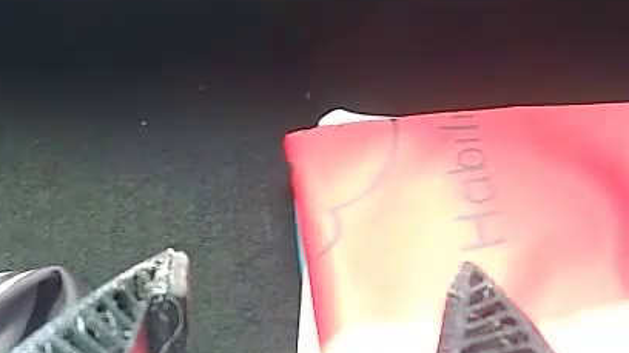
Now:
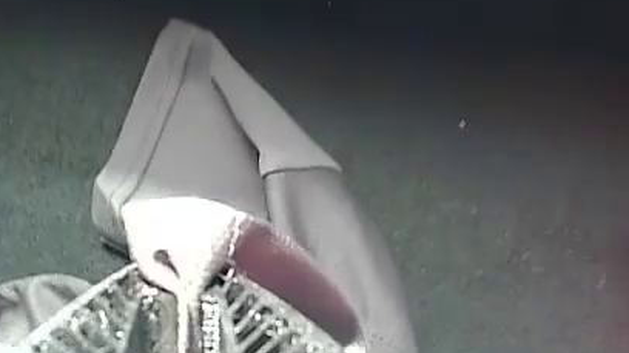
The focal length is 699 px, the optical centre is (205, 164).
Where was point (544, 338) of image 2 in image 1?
[229, 280]
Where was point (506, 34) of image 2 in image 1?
[171, 46]
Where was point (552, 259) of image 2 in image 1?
[227, 216]
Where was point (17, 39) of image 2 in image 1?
out of view
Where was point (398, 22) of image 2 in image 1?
[85, 52]
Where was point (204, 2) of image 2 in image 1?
out of view
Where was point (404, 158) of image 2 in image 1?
[103, 161]
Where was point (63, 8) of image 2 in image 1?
out of view
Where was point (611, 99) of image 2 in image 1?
[256, 81]
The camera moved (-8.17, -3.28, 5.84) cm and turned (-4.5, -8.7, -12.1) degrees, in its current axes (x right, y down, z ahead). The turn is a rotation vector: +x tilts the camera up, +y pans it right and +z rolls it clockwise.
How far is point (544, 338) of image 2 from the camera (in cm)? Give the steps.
Same point in image 1: (229, 280)
Lens distortion: small
Corrected for the turn = (229, 280) rotated by (4.5, 8.7, 12.1) degrees = (316, 239)
Parallax in x = 316 - 544 = -228 px
Pixels from centre = 316 - 205 = 111 px
Depth = (focal length * move right - pixels from centre * move ahead) / parallax = (699 * (-8.17) - 111 * 5.84) / (-228) = (-5710.83 - 648.24) / (-228) = -6359.07 / (-228) = 27.9 cm
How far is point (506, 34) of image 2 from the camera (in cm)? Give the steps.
Same point in image 1: (171, 46)
Lens distortion: small
Corrected for the turn = (171, 46) rotated by (4.5, 8.7, 12.1) degrees = (309, -5)
Parallax in x = 309 - 506 = -197 px
Pixels from centre = 309 - 205 = 104 px
Depth = (focal length * move right - pixels from centre * move ahead) / parallax = (699 * (-8.17) - 104 * 5.84) / (-197) = (-5710.83 - 607.36) / (-197) = -6318.19 / (-197) = 32.1 cm
